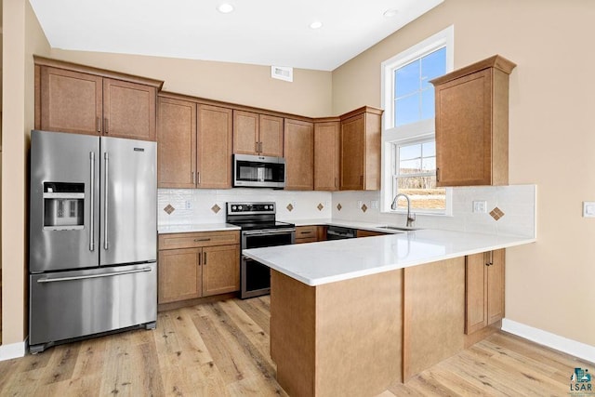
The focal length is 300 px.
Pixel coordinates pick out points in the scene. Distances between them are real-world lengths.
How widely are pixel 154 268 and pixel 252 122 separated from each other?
2144mm

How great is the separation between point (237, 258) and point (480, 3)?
3575mm

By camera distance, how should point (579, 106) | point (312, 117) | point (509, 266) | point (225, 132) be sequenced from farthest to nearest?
point (312, 117) → point (225, 132) → point (509, 266) → point (579, 106)

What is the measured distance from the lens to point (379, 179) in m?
4.00

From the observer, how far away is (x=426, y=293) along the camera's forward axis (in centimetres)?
199

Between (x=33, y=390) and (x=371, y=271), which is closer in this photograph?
(x=371, y=271)

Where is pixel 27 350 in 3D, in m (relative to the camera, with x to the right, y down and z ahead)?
(-2.08, 1.17, 2.33)

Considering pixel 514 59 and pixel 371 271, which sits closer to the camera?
pixel 371 271

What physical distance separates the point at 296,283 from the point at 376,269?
1.47ft

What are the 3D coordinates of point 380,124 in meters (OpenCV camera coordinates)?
(1.10, -0.98, 3.98)

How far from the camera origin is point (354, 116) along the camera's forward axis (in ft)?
13.3

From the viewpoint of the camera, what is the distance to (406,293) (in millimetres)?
1851

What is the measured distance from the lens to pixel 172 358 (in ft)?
7.38

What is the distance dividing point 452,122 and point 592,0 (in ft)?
3.87

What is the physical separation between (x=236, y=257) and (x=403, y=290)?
2143 mm

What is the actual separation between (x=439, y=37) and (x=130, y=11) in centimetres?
310

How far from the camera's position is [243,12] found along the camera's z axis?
9.86 ft

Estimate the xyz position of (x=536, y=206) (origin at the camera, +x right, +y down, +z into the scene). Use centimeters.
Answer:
(198, 7, 249)

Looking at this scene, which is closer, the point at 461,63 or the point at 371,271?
the point at 371,271

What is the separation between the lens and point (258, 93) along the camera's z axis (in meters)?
4.35

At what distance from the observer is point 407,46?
11.8 feet

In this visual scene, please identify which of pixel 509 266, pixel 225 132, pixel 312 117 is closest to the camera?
pixel 509 266

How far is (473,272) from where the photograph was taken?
2.32 m
